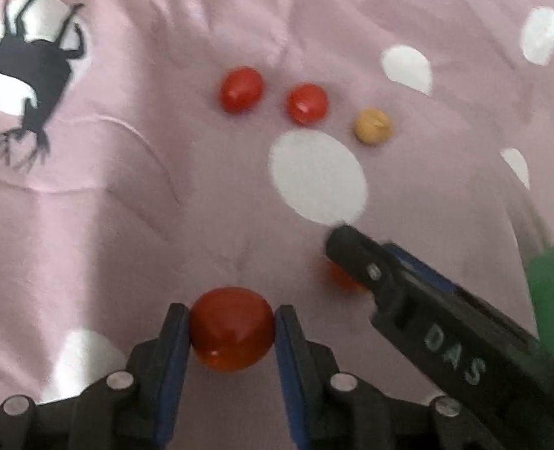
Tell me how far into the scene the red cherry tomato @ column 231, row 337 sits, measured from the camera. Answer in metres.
0.11 m
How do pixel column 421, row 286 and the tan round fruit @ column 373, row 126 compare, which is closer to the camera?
pixel column 421, row 286
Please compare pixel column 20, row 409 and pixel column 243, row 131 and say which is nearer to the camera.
pixel column 20, row 409
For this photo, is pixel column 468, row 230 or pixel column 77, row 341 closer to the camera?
pixel column 77, row 341
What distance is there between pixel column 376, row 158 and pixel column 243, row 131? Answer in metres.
0.10 m
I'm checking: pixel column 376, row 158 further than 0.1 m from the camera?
yes
